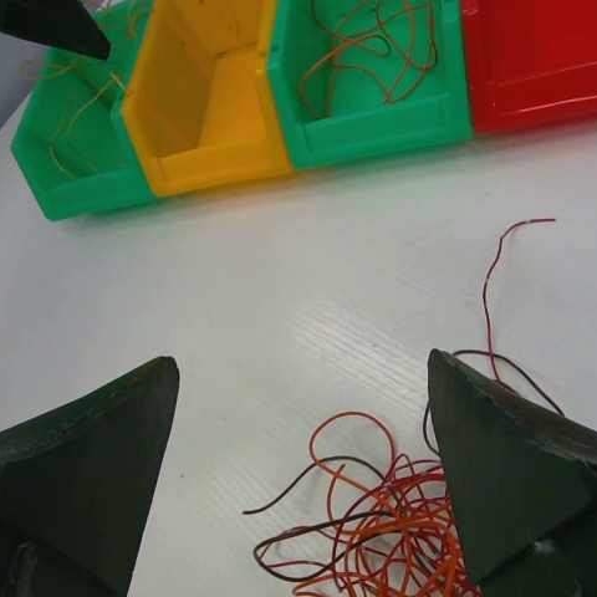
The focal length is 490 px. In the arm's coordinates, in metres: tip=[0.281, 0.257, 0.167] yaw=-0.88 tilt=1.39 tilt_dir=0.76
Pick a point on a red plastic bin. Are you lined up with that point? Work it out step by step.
Red plastic bin: pixel (544, 86)
Where the gripper would land, going straight down: (411, 454)
Error right in the image ≈ 0.108 m
Error up in the image ≈ 0.183 m
Image right, in the arm's axes = (cos(yaw), sin(yaw)) = (cos(-0.88), sin(-0.88)) = (0.637, -0.771)
Image up, in the arm's axes = (-sin(yaw), cos(yaw)) = (0.771, 0.637)
Move = error right × image right + error up × image up = 0.108 × (0.637, -0.771) + 0.183 × (0.771, 0.637) = (0.210, 0.033) m
Goal = tip + move = (0.281, 0.257) + (0.210, 0.033) = (0.491, 0.290) m
Distance to move = √(0.210² + 0.033²) = 0.213 m
Lined up (within 0.02 m)? 0.213 ≥ 0.02, so no
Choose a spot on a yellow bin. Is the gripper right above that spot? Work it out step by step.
Yellow bin: pixel (200, 118)
Where the gripper would land, going straight down: (411, 454)
Error right in the image ≈ -0.151 m
Error up in the image ≈ 0.299 m
Image right, in the arm's axes = (cos(yaw), sin(yaw)) = (cos(-0.88), sin(-0.88)) = (0.637, -0.771)
Image up, in the arm's axes = (-sin(yaw), cos(yaw)) = (0.771, 0.637)
Move = error right × image right + error up × image up = -0.151 × (0.637, -0.771) + 0.299 × (0.771, 0.637) = (0.134, 0.307) m
Goal = tip + move = (0.281, 0.257) + (0.134, 0.307) = (0.415, 0.564) m
Distance to move = √(0.134² + 0.307²) = 0.335 m
Lined up (within 0.02 m)? 0.335 ≥ 0.02, so no
